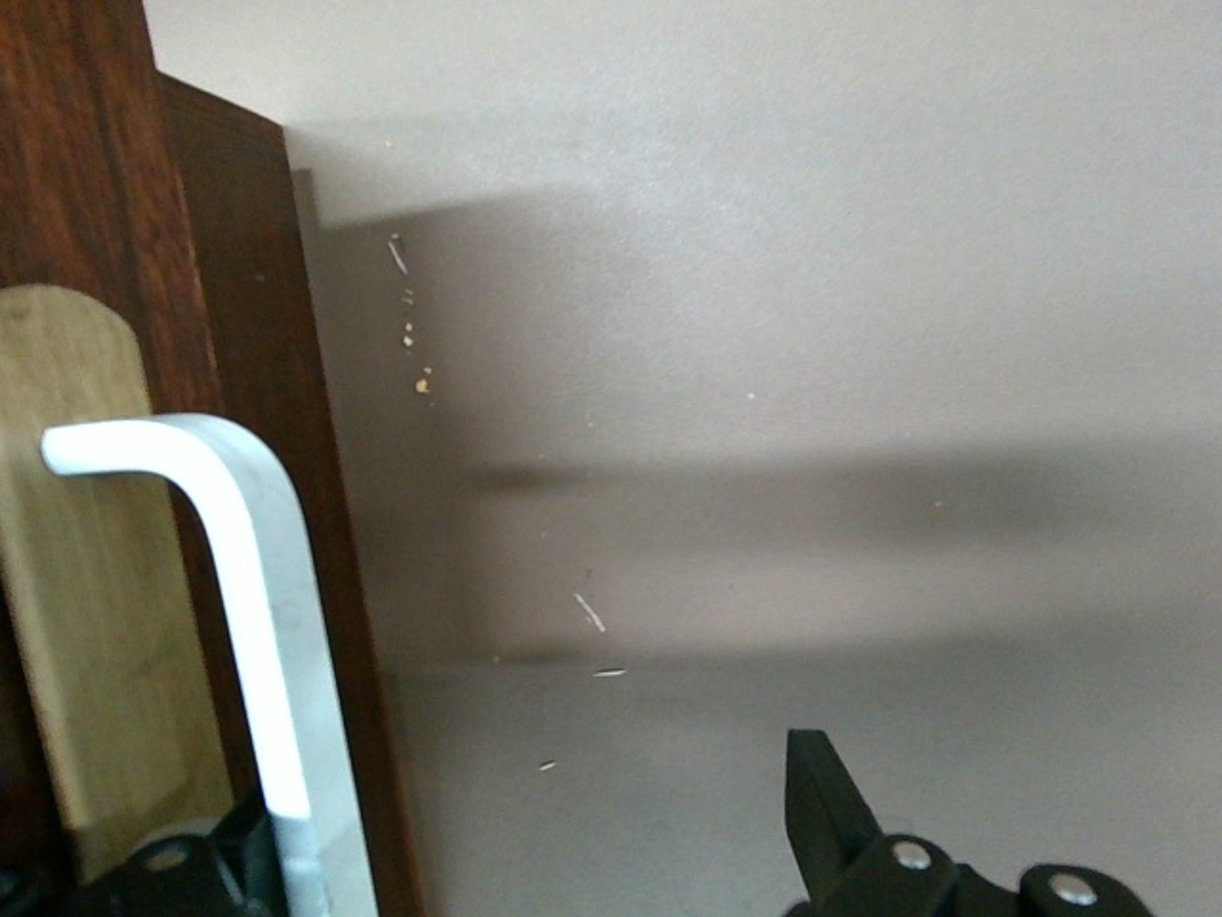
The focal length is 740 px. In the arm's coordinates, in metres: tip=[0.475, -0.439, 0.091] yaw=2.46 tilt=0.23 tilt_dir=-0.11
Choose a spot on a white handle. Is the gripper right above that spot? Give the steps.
White handle: pixel (235, 482)
Going straight down, the gripper lands at: (644, 581)
Gap right in the image ≈ -0.036 m
Gap up in the image ≈ 0.071 m
Image right, in the arm's axes = (cos(yaw), sin(yaw)) = (cos(2.46), sin(2.46)) = (-0.777, 0.630)
Image up, in the arm's axes = (-sin(yaw), cos(yaw)) = (-0.630, -0.777)
Move = gap right × image right + gap up × image up = -0.036 × (-0.777, 0.630) + 0.071 × (-0.630, -0.777) = (-0.017, -0.078) m
Target = tip + move = (0.475, -0.439) + (-0.017, -0.078) = (0.458, -0.517) m
Length of the move = √((-0.017)² + (-0.078)²) = 0.080 m
Lined up (within 0.02 m)? 0.080 ≥ 0.02, so no
